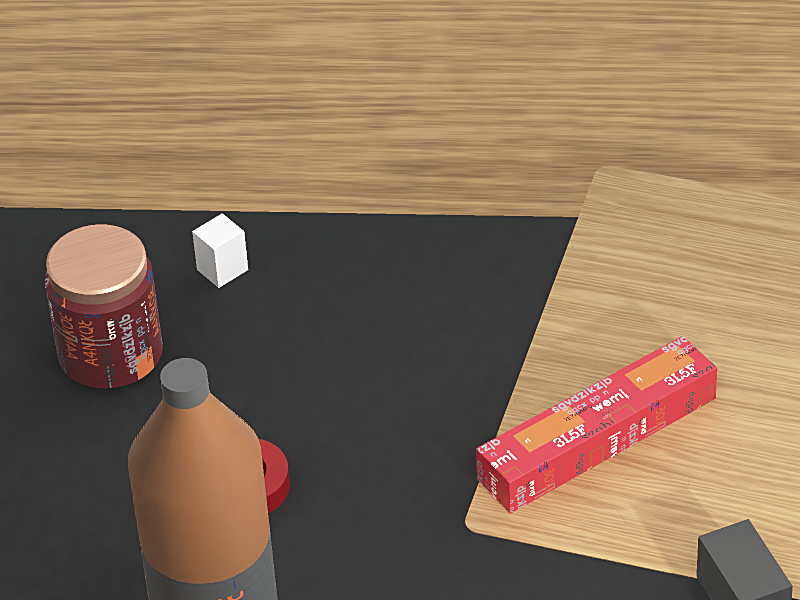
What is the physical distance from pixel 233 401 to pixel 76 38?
5.435 feet

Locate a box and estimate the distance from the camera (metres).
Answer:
[596, 424], 2.240 metres

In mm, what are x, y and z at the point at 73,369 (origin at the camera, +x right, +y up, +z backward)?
(-253, -54, -2326)

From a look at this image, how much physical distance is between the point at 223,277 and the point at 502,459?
0.317 meters

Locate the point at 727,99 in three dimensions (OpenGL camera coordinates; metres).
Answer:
(0.411, 0.252, -3.765)

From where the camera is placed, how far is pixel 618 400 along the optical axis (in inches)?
88.82

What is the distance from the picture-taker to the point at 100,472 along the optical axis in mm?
2276

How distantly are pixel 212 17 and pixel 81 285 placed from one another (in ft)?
5.548

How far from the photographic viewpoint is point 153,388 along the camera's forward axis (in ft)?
7.660

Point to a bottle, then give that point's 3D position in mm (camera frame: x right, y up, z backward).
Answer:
(200, 496), at (-129, -127, -1938)

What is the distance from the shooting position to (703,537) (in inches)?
84.53

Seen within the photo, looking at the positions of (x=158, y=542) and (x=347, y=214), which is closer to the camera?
(x=158, y=542)

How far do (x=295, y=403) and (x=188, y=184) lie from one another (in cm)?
140.6

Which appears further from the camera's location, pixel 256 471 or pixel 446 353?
pixel 446 353

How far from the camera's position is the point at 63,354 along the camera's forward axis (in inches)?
91.48

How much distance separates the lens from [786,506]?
7.297 ft

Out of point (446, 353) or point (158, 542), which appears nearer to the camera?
point (158, 542)

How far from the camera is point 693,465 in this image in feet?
7.401

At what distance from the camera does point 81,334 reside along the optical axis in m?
2.289
